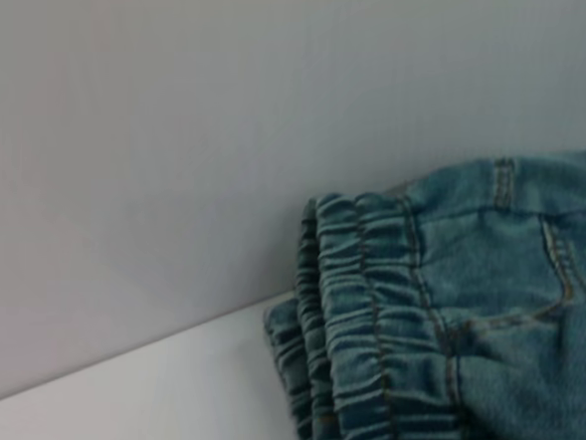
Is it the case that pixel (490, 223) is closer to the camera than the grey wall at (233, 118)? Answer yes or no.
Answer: No.
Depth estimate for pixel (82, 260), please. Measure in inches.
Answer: I'd estimate 9.9 inches.
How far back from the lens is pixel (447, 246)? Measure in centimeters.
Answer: Somewhere near 28.4 centimeters.
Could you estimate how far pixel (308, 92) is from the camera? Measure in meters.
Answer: 0.243 meters from the camera.
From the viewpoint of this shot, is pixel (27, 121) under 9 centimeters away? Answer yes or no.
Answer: No.
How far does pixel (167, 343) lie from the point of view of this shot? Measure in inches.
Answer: Its depth is about 11.9 inches.
